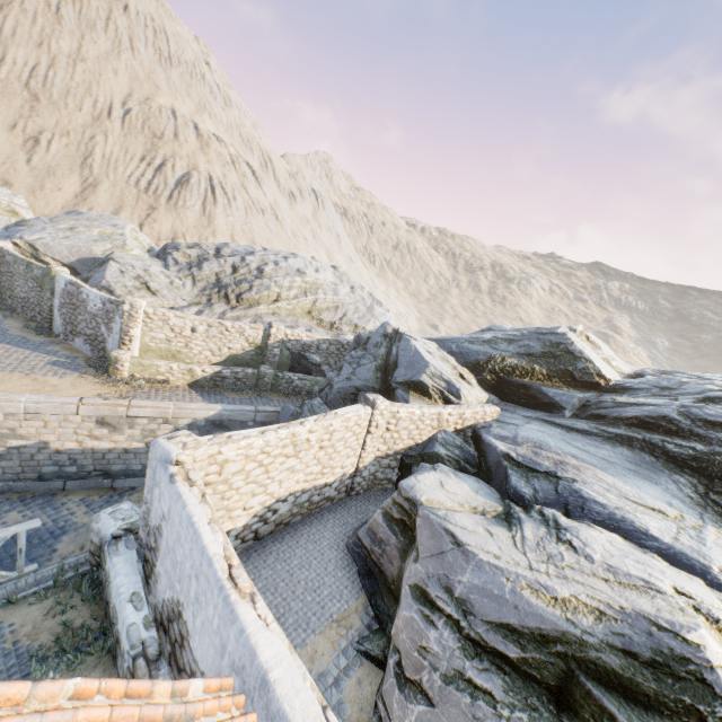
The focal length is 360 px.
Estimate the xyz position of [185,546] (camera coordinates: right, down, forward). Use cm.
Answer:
(-241, 254, 495)

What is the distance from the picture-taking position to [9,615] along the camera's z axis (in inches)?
233

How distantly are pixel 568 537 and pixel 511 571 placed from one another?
1984 millimetres

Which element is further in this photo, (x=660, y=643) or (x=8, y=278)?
(x=8, y=278)

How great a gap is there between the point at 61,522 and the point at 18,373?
582 centimetres

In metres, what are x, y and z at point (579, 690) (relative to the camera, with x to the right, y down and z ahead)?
(2.81, 4.25, 4.65)

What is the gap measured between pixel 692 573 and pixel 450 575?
5139mm

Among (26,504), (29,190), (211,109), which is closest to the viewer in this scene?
(26,504)

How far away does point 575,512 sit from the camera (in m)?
8.70

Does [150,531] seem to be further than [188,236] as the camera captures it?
No

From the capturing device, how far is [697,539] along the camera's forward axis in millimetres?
7824

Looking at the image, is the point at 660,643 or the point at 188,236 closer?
the point at 660,643

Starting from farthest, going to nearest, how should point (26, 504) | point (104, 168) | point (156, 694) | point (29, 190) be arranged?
1. point (104, 168)
2. point (29, 190)
3. point (26, 504)
4. point (156, 694)

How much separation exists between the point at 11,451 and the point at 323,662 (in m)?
12.4

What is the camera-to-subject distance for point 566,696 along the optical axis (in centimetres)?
476

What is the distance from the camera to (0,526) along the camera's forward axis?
36.0 feet

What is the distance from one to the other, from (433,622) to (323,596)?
336 cm

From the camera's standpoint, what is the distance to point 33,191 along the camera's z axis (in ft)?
126

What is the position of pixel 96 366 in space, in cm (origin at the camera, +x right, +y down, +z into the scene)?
(-1095, 21, 1494)

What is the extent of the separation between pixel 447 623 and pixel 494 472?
6.48m

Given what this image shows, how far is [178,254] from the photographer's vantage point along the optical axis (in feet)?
82.7

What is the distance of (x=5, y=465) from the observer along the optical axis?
39.4 feet

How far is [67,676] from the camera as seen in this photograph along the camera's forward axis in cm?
537
